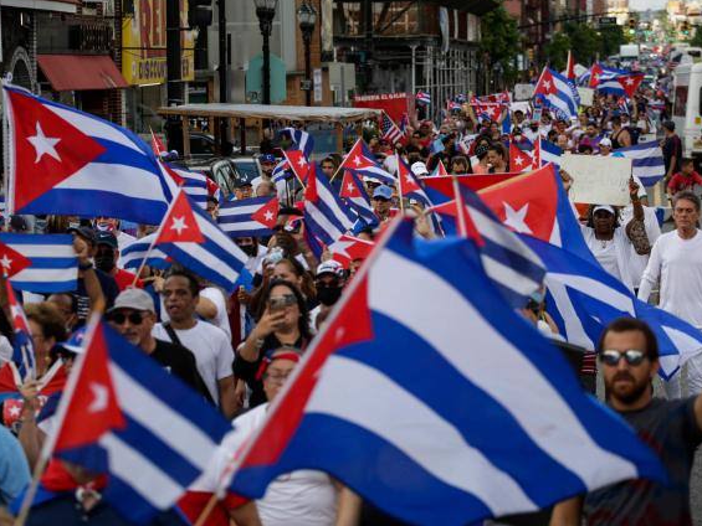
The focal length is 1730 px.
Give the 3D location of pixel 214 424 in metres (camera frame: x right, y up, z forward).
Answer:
(-0.42, -0.50, 5.30)

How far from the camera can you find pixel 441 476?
535 cm

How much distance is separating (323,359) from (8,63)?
2541 cm

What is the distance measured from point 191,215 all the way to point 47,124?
1.13 metres

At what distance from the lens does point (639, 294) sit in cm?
1299

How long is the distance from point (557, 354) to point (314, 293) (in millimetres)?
5797

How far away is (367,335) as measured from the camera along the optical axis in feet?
17.1

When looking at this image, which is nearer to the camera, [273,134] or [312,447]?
[312,447]

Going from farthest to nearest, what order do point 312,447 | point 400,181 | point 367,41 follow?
point 367,41 → point 400,181 → point 312,447

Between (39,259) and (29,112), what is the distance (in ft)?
4.18

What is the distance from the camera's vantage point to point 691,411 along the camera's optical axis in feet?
19.7

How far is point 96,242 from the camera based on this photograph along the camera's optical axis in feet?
40.5

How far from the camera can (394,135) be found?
1178 inches

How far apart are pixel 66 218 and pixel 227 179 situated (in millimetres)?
10247

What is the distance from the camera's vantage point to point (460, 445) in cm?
538

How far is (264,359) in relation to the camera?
338 inches

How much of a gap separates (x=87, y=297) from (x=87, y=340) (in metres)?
5.71

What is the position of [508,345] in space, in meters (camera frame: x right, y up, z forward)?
(0.49, -0.26, 5.35)

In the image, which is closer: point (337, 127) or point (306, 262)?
point (306, 262)

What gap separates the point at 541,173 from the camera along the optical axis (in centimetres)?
1044

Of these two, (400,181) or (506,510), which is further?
(400,181)

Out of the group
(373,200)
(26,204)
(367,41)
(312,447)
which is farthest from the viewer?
(367,41)

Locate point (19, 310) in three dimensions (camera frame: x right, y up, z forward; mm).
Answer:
(-1608, -232, 8375)
